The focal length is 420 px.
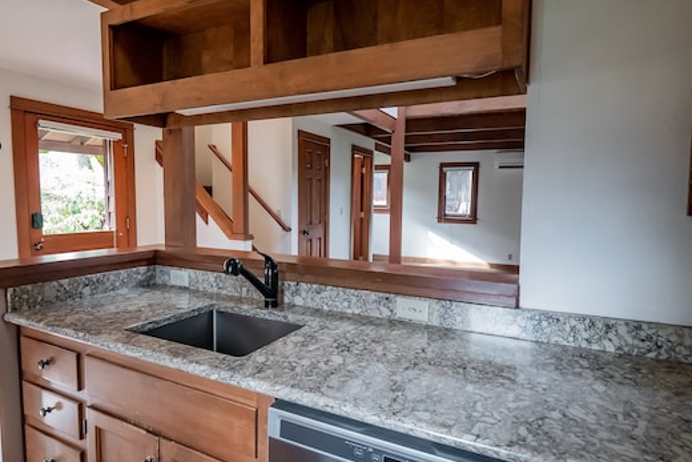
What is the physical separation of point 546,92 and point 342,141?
15.6 ft

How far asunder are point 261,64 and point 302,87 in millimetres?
168

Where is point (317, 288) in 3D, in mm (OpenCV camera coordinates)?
(-116, 232, 1676)

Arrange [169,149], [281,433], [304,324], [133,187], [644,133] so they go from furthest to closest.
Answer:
[133,187]
[169,149]
[304,324]
[644,133]
[281,433]

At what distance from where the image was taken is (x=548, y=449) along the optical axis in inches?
29.4

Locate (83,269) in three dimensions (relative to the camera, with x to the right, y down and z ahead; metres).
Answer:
(-1.13, 0.17, 1.78)

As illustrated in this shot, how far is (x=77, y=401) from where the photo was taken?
4.57 feet

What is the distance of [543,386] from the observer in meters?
0.99

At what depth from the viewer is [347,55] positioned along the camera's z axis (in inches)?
44.2

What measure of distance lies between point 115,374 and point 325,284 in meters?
0.78

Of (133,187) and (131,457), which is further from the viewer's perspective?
(133,187)

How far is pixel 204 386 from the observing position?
1.12 m

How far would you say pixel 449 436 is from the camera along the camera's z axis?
79 cm

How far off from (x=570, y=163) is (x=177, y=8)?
1382mm

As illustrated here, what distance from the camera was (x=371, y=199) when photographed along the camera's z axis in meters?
7.41

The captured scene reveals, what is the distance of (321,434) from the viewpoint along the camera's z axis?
3.05 feet

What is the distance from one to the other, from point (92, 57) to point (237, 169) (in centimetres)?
135

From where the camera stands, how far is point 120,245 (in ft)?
14.2

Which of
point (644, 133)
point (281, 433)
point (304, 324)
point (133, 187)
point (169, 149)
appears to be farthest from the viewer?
point (133, 187)

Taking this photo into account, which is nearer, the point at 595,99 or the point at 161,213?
the point at 595,99

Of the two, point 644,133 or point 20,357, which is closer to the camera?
point 644,133

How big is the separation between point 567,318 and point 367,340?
2.03ft

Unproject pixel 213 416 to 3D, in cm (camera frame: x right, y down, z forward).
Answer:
(-35, 50, 110)
